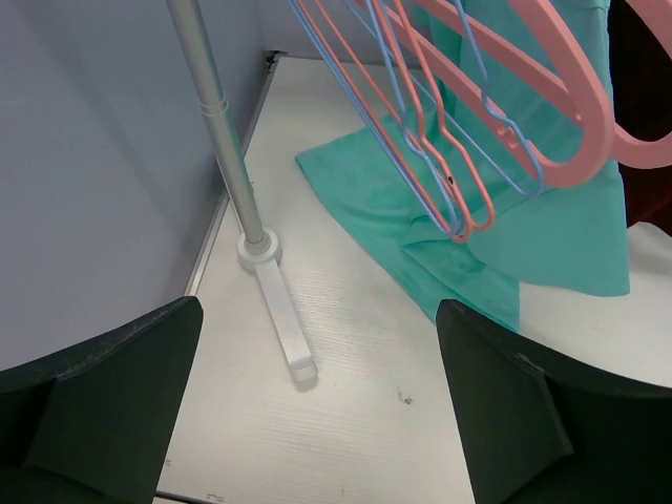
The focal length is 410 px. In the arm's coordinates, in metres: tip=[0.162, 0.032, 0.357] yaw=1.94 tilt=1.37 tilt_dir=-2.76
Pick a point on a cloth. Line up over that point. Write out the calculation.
Cloth: at (561, 238)
Going straight down, the gripper lands at: (339, 419)
Offset right in the image ≈ 0.201 m
Offset up in the image ≈ 0.131 m
Image right, in the arm's axes = (cos(yaw), sin(yaw)) = (cos(1.94), sin(1.94)) = (-0.361, 0.933)
Image up, in the arm's axes = (-sin(yaw), cos(yaw)) = (-0.933, -0.361)
Move = offset right * image right + offset up * image up = 0.201 * (-0.361, 0.933) + 0.131 * (-0.933, -0.361) = (-0.195, 0.140) m
New position = tip + move = (0.162, 0.032) + (-0.195, 0.140) = (-0.033, 0.172) m
Distance to move = sqrt((-0.195)^2 + 0.140^2) = 0.240 m
Lined up already (within 0.02 m)? 0.240 >= 0.02, so no
